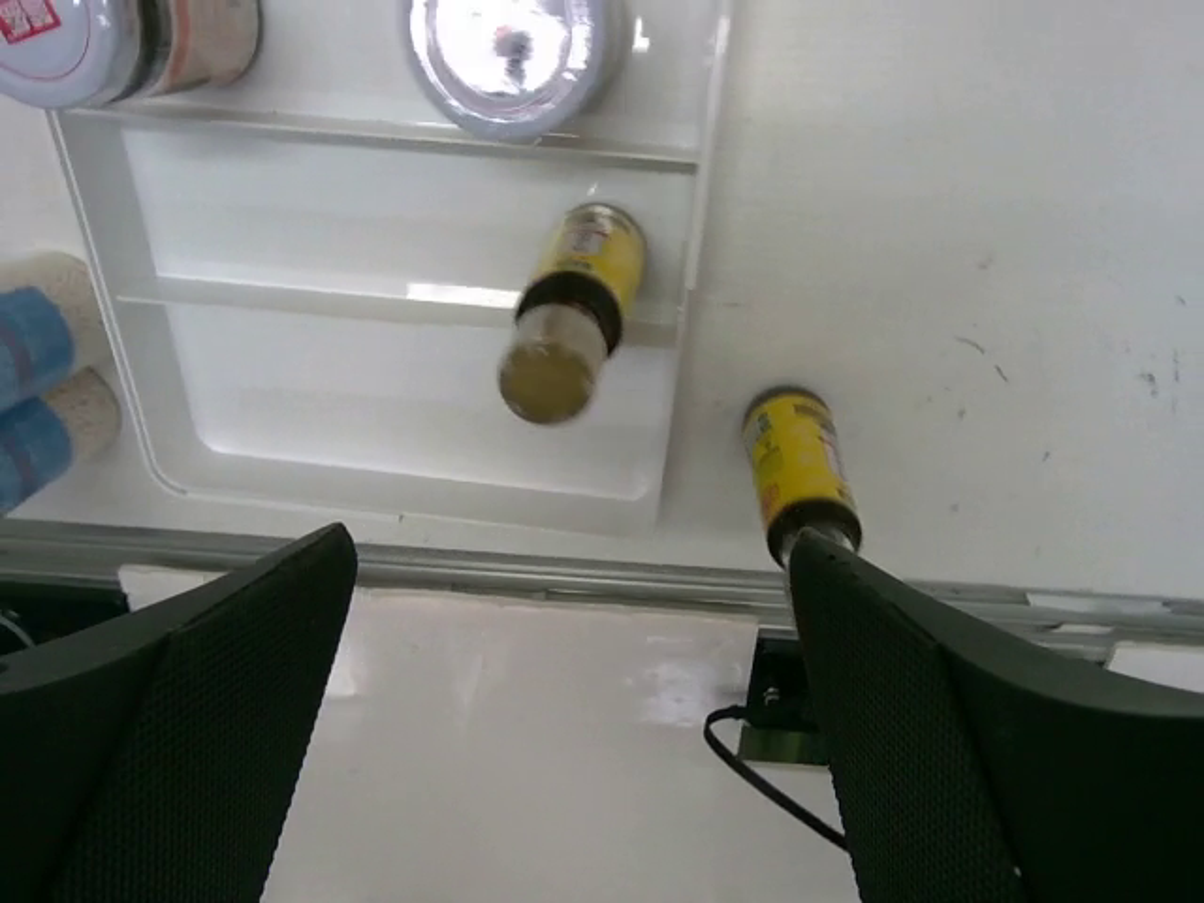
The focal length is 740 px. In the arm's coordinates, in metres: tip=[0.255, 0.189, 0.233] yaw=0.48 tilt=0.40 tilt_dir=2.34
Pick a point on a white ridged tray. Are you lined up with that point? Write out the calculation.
White ridged tray: pixel (315, 254)
Where the gripper would land: (647, 272)
Offset right in the picture ≈ -0.161 m
Offset up in the picture ≈ 0.004 m
Picture right, in the arm's axes = (cos(yaw), sin(yaw)) = (cos(0.48), sin(0.48)) = (0.887, 0.462)
Picture up, in the arm's axes = (-sin(yaw), cos(yaw)) = (-0.462, 0.887)
Move = offset right * picture right + offset up * picture up = -0.161 * (0.887, 0.462) + 0.004 * (-0.462, 0.887) = (-0.145, -0.071) m
Target = tip + move = (0.255, 0.189) + (-0.145, -0.071) = (0.110, 0.118) m
Length of the move = sqrt((-0.145)^2 + (-0.071)^2) = 0.161 m
Lined up (within 0.02 m)? 0.161 >= 0.02, so no
